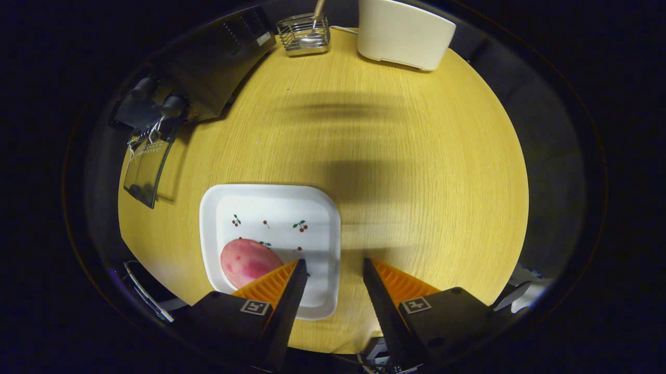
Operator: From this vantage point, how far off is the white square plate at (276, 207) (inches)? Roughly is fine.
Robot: About 6 inches.
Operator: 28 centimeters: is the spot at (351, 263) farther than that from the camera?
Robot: No.
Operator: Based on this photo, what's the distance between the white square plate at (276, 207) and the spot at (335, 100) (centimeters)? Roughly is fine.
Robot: About 15 centimeters.
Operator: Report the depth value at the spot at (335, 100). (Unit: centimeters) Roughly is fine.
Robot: About 16 centimeters.
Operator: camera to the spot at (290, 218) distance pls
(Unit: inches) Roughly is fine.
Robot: About 6 inches.
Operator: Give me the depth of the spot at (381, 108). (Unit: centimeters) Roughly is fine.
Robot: About 16 centimeters.
